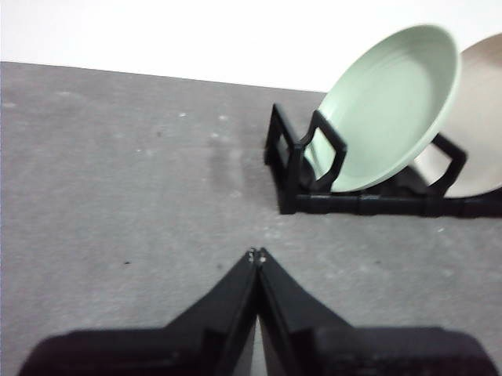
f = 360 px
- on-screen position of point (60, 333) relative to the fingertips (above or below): Below
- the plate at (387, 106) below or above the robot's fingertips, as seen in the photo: Above
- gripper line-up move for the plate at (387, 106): Right by 15 cm / up by 2 cm
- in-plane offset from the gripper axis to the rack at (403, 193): Right by 17 cm / down by 8 cm
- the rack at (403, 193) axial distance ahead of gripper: 27 cm
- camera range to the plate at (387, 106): 40 cm
